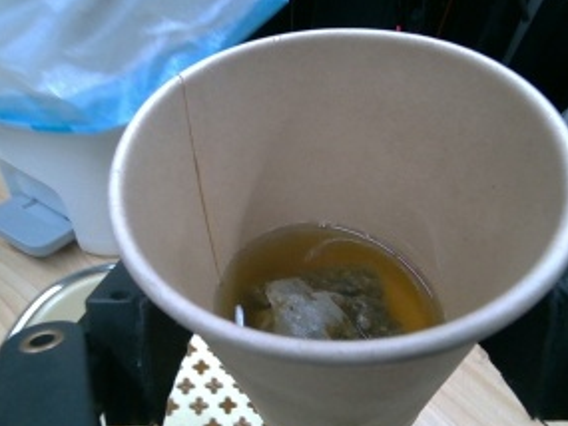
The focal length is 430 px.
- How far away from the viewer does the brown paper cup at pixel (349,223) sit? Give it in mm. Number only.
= 144
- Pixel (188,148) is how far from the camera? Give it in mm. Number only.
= 89
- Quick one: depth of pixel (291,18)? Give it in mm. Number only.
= 1894
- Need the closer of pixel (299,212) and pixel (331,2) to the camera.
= pixel (299,212)
